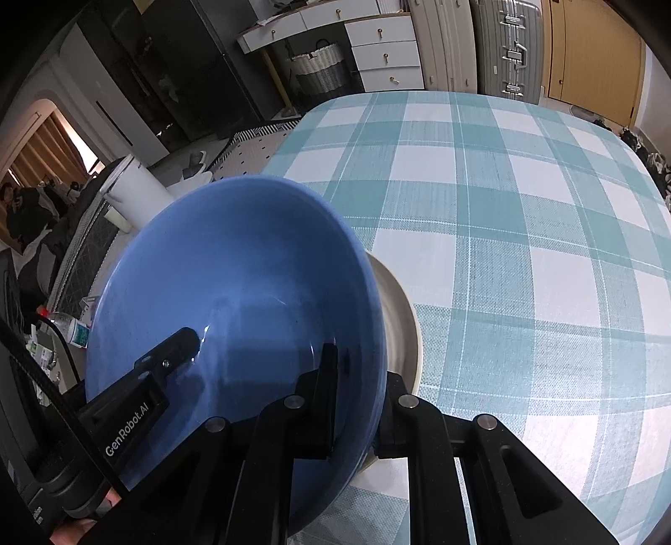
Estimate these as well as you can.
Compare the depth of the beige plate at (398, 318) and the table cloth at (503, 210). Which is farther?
the table cloth
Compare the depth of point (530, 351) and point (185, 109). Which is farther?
point (185, 109)
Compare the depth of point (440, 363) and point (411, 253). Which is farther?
point (411, 253)
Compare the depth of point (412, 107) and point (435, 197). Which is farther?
point (412, 107)
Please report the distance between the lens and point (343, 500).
14.6 centimeters
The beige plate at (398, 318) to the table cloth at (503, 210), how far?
16.6 centimeters
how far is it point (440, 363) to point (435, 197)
16.8 centimeters
